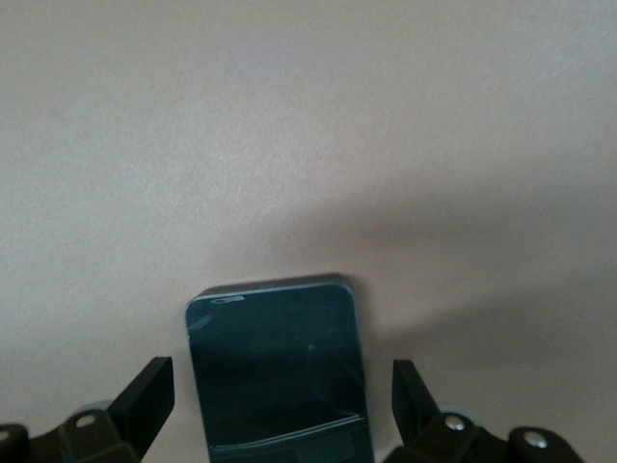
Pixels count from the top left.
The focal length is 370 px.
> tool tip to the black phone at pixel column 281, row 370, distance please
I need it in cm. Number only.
0.5
